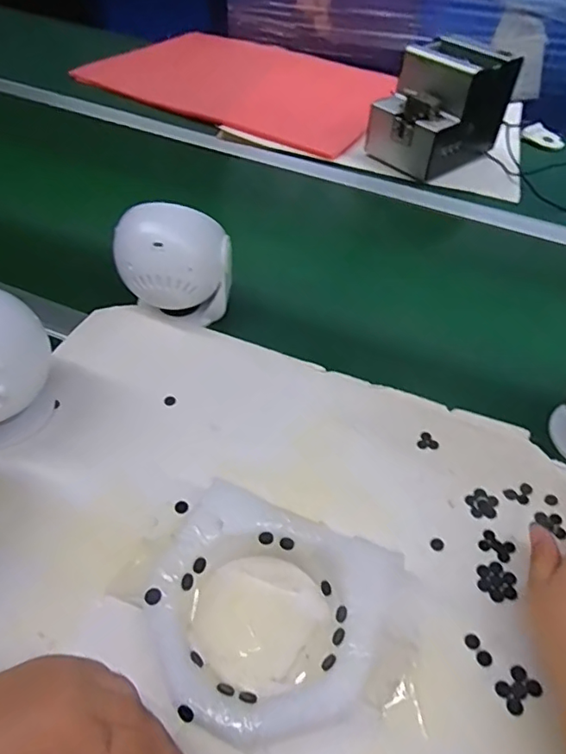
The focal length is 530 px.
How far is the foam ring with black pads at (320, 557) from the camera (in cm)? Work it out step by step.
Edges: (150, 580), (370, 672)
Physical size ~ 15.3 cm
Size in pixels = sqrt((370 - 150)**2 + (672 - 580)**2) = 238 px
Distance from the camera = focal length * physical size / size in pixels = 530 * 15.3 / 238 = 34.1 cm
